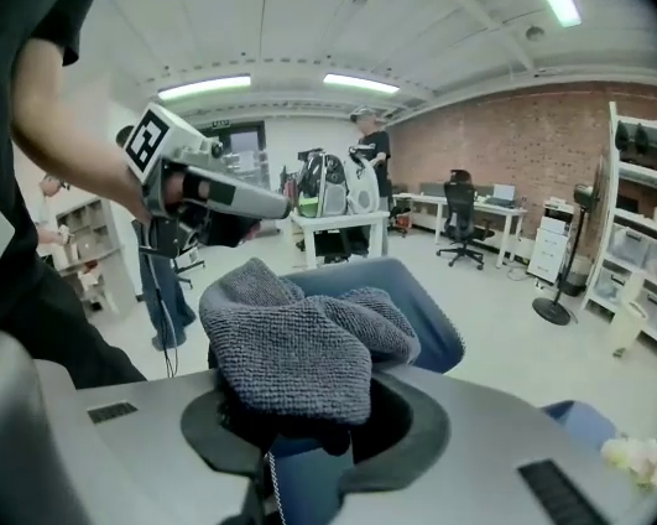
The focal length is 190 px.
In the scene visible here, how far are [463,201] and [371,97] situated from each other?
10.043ft

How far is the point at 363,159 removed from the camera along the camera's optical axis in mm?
1190

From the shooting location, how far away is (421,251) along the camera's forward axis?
280.9cm

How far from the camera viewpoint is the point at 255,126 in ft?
12.064

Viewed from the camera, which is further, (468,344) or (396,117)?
(396,117)

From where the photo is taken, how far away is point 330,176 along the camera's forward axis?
43.26 inches

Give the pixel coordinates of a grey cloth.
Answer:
(288, 346)

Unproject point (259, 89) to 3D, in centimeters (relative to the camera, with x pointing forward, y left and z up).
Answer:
(249.9, 119.3, 308.7)

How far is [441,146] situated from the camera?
10.364 ft

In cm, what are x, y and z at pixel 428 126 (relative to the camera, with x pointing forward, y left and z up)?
(327.6, -219.2, 289.3)

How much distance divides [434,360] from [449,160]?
411.9 centimetres

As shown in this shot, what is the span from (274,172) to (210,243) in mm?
4651

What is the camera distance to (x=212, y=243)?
22.6cm

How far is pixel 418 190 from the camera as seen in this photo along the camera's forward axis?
3985 mm

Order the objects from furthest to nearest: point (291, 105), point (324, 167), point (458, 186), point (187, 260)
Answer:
1. point (291, 105)
2. point (187, 260)
3. point (458, 186)
4. point (324, 167)

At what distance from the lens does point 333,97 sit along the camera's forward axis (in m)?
2.972

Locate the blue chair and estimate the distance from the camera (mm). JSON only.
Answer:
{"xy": [418, 296], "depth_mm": 336}

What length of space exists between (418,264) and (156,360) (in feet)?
9.719

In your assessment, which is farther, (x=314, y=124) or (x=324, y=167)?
(x=314, y=124)
